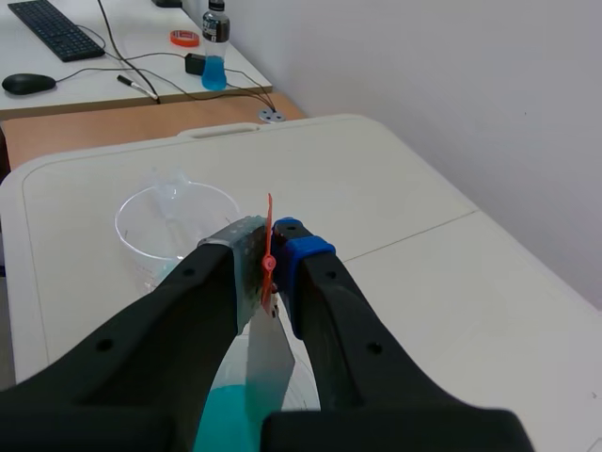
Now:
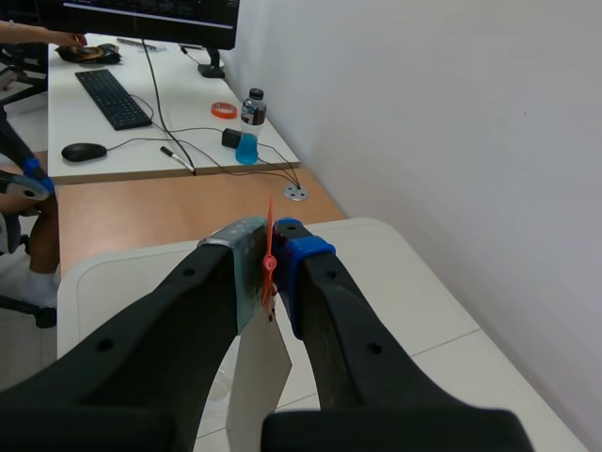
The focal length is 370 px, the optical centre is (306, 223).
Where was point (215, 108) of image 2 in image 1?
[175, 36]
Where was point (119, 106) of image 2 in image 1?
[65, 37]
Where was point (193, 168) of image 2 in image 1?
[156, 95]
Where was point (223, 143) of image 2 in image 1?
[187, 70]
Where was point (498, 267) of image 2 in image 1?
[490, 155]
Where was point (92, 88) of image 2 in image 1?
[31, 19]
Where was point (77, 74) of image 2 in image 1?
[11, 6]
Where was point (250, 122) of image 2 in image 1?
[213, 39]
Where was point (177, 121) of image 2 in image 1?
[133, 50]
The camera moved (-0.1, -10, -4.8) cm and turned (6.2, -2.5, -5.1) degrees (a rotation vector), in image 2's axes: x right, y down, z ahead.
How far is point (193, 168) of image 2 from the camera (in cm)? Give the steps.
Match in image 1: (156, 95)
Lens distortion: small
Corrected for the turn = (156, 95) rotated by (-6.2, 2.5, 5.1) degrees = (189, 129)
Shift in y = 129 - 168 = -39 px
Pixels from centre = 129 - 223 = -94 px
Depth = (focal length × move down - pixels from centre × move ahead) / shift = (370 × (-10) - (-94) × (-4.8)) / (-39) = (-3700 - 451.2) / (-39) = -4151.2 / (-39) = 106.4 cm
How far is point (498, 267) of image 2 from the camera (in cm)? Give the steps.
Match in image 1: (490, 155)
Lens distortion: small
Corrected for the turn = (490, 155) rotated by (-6.2, 2.5, 5.1) degrees = (512, 212)
Shift in y = 212 - 267 = -55 px
Pixels from centre = 212 - 223 = -11 px
Depth = (focal length × move down - pixels from centre × move ahead) / shift = (370 × (-10) - (-11) × (-4.8)) / (-55) = (-3700 - 52.8) / (-55) = -3752.8 / (-55) = 68.2 cm
